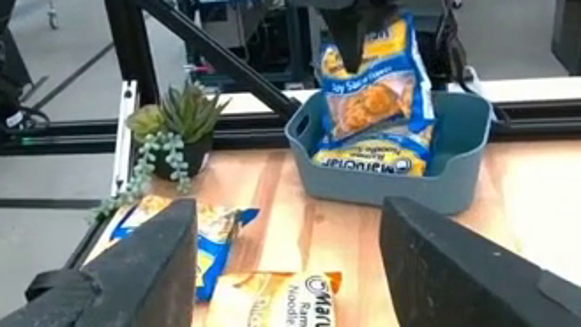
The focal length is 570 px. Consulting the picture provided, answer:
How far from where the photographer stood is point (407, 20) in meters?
0.589

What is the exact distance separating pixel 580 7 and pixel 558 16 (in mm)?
256

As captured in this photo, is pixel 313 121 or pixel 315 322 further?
pixel 313 121

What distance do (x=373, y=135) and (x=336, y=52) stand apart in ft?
0.309

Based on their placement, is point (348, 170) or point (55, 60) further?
point (55, 60)

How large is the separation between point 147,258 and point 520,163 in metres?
0.641

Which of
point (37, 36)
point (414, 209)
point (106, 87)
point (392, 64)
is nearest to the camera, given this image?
point (414, 209)

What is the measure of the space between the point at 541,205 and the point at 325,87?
241 mm

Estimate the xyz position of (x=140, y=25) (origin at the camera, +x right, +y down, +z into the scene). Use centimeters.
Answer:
(-18.6, -17.0, 68.3)

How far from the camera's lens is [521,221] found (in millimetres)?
570

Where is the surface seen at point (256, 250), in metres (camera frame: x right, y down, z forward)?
(-0.034, 0.084, 0.566)

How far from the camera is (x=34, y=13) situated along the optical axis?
440.7 cm

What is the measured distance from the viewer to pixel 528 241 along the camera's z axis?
547mm

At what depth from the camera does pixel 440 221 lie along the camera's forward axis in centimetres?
9.7

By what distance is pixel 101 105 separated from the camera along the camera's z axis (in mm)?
2997

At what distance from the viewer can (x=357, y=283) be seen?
0.515m

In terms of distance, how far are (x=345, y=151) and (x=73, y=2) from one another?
15.600 feet

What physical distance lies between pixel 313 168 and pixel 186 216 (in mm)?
513

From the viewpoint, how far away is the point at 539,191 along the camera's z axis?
2.001ft

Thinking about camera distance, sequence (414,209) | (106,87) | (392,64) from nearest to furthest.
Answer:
(414,209) < (392,64) < (106,87)

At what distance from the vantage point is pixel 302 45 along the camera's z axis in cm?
290.7

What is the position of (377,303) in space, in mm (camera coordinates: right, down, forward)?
(70, 115, 494)
